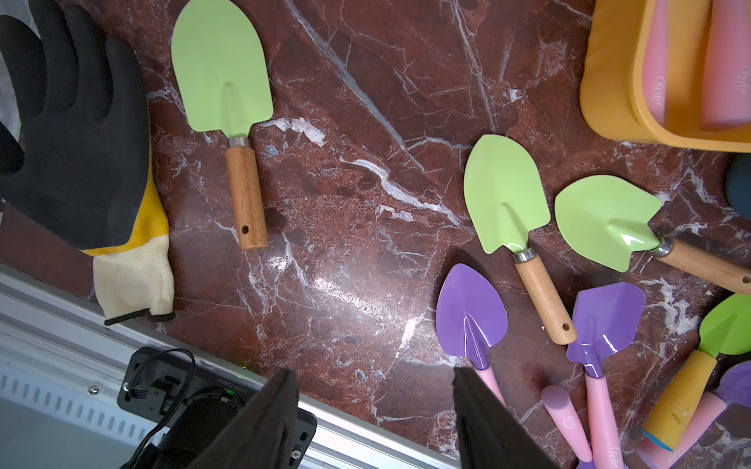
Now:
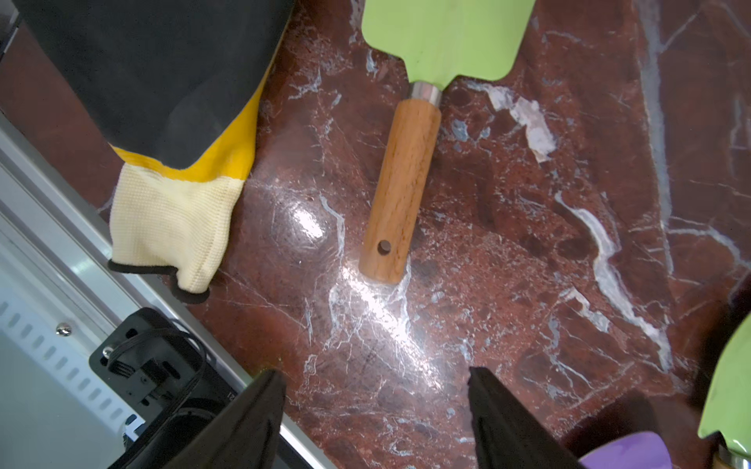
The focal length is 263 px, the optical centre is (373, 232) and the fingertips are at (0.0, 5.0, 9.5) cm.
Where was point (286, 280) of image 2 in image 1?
[220, 284]
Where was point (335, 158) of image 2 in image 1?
[213, 196]
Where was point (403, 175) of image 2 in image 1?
[238, 188]
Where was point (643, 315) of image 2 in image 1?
[426, 200]
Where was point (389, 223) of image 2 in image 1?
[242, 215]
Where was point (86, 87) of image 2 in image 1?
[56, 224]
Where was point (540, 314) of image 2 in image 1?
[372, 228]
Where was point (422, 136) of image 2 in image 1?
[240, 164]
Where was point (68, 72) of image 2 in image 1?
[43, 220]
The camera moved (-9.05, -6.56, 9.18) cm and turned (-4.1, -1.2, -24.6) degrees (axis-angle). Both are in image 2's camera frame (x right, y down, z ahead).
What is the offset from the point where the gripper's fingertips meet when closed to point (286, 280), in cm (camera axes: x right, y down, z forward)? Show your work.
Same point in image 1: (220, 284)
Lens distortion: small
With the camera's turn undone = (220, 284) rotated by (4.1, 1.2, 24.6) degrees = (224, 199)
Disparity in y = 199 − 280 = -81 px
Pixels from centre = 199 − 232 = -33 px
Depth = (focal length × move down − pixels from centre × move ahead) / disparity = (263 × (-6.56) − (-33) × 9.18) / (-81) = (-1725.28 − (-302.94)) / (-81) = -1422.34 / (-81) = 17.6 cm
Right of the camera ≈ -5.9 cm
Down from the camera ≈ 3.0 cm
Offset = (right, down, depth) − fingertips = (-5.9, 3.0, 17.6) − (0.0, 5.0, 9.5) = (-5.9, -2.0, 8.1) cm
Is that point where the fingertips would close? no
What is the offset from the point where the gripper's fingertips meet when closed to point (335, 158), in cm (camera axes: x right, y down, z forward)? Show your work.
Same point in image 1: (213, 196)
Lens distortion: small
With the camera's turn undone = (213, 196) rotated by (4.1, 1.2, 24.6) degrees = (251, 114)
Disparity in x = 251 − 335 = -84 px
Pixels from centre = 251 − 373 = -122 px
Depth = (focal length × move right − pixels from centre × move ahead) / disparity = (263 × (-9.05) − (-122) × 9.18) / (-84) = (-2380.15 − (-1119.96)) / (-84) = -1260.19 / (-84) = 15.0 cm
Right of the camera ≈ -2.2 cm
Down from the camera ≈ -4.0 cm
Offset = (right, down, depth) − fingertips = (-2.2, -4.0, 15.0) − (0.0, 5.0, 9.5) = (-2.2, -9.0, 5.5) cm
Is that point where the fingertips would close? no
